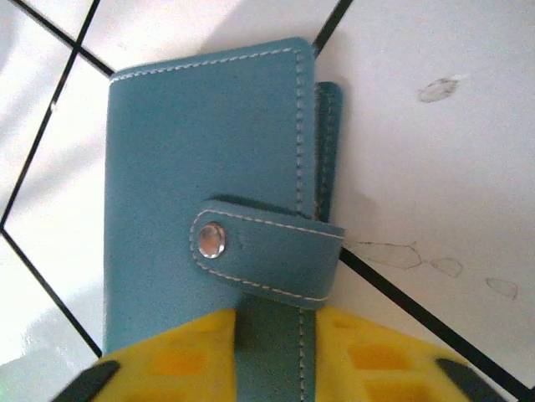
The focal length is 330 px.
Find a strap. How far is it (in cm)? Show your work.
Position in the image: (276, 255)
Endpoints: (190, 235), (334, 270)
Size in the image = √((334 - 190)² + (270 - 235)²) = 148 px
Physical size ≈ 3.8 cm
Distance = focal length · physical size / size in the image = 330 · 3.8 / 148 = 8.5 cm
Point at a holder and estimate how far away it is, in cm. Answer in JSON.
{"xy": [201, 151], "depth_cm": 9.0}
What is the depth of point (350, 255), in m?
0.097
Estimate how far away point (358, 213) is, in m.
0.096
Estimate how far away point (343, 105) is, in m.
0.097
